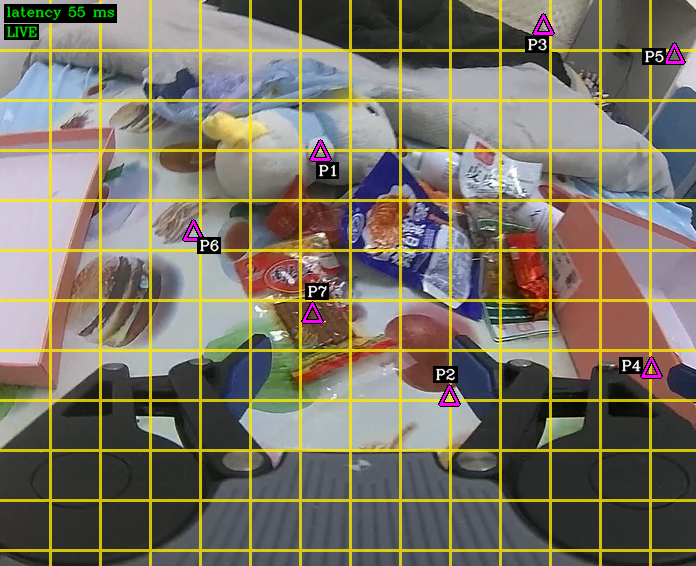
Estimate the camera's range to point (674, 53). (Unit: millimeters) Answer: About 1254 mm
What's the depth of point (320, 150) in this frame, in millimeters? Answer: About 374 mm
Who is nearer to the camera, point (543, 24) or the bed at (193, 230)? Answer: The bed at (193, 230)
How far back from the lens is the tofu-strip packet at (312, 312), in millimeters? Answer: About 344 mm
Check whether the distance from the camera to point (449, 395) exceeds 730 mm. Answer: No
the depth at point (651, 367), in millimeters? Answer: About 276 mm
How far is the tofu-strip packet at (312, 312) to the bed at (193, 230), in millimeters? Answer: About 147 mm
